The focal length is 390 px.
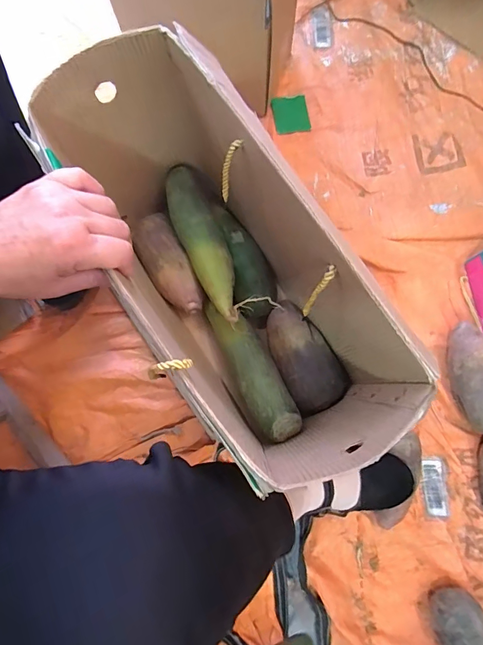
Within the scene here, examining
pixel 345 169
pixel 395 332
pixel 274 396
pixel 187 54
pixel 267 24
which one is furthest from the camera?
pixel 345 169

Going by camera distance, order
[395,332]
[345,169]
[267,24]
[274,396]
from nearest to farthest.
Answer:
[395,332], [274,396], [267,24], [345,169]

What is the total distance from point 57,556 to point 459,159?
79.6 cm

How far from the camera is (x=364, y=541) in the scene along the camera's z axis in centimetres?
57.8

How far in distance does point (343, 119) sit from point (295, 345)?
492 millimetres

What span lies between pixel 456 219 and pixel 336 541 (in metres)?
0.557

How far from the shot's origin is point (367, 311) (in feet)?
0.953

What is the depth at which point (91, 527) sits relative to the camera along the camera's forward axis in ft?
0.657

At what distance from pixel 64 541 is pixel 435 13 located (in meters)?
1.035

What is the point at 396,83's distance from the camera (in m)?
0.736

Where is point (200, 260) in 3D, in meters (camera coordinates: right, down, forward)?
(-0.049, -0.073, 0.456)

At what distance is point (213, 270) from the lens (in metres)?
0.455

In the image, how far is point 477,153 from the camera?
70.3 cm

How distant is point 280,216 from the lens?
0.361 m

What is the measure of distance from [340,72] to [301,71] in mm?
74

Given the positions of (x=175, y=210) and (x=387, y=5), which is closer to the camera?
(x=175, y=210)

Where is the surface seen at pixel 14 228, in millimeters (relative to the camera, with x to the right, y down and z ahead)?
(-151, -63, 259)

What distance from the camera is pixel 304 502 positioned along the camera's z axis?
0.496 metres

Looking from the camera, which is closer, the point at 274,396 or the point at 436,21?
the point at 274,396

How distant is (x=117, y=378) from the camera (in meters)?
0.611

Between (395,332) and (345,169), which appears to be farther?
(345,169)

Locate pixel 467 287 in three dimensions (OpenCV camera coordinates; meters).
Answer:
(0.382, -0.060, 0.657)

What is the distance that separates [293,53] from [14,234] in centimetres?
71.1
